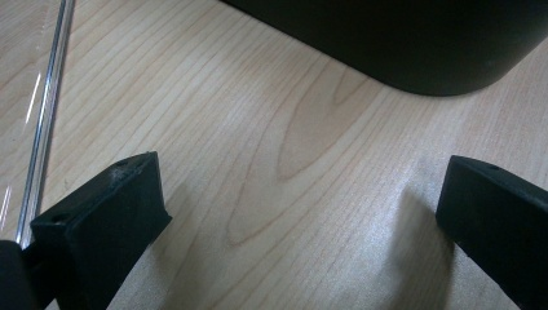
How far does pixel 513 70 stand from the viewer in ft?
0.399

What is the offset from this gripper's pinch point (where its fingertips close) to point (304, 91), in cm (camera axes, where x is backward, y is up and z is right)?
(-0.3, 3.4, 0.3)

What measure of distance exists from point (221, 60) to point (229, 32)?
1.7 centimetres

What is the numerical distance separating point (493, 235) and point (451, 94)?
6.8cm

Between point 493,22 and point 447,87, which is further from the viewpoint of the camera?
point 447,87

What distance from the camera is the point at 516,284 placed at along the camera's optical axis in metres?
0.062

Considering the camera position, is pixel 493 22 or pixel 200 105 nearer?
pixel 493 22

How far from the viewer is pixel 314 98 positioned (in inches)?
4.53

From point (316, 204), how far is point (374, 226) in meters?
0.021

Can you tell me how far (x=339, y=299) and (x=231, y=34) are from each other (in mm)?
117

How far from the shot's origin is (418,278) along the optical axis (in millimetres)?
87

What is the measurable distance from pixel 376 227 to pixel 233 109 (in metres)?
0.069

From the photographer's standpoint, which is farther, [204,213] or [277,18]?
[277,18]

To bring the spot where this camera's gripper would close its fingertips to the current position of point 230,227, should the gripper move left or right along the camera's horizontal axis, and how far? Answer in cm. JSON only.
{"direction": "left", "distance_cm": 2.4}

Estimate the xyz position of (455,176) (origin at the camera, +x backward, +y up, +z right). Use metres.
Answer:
(-0.077, -0.006, 0.050)

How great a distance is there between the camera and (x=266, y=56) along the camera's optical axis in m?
0.125

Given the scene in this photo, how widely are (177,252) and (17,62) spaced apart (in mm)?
113

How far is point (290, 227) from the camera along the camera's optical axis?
94 millimetres

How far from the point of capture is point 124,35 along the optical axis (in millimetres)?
130

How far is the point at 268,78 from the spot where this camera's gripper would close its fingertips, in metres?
0.042

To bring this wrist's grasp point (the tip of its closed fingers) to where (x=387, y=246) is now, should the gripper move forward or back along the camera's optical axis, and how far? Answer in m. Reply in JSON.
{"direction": "back", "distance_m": 0.022}

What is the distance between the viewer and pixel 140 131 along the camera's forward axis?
0.356ft

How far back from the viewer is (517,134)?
0.108 m

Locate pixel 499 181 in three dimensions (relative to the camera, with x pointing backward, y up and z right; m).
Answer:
(-0.065, -0.006, 0.053)

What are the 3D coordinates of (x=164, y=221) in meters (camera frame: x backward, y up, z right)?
(-0.091, -0.022, -0.036)
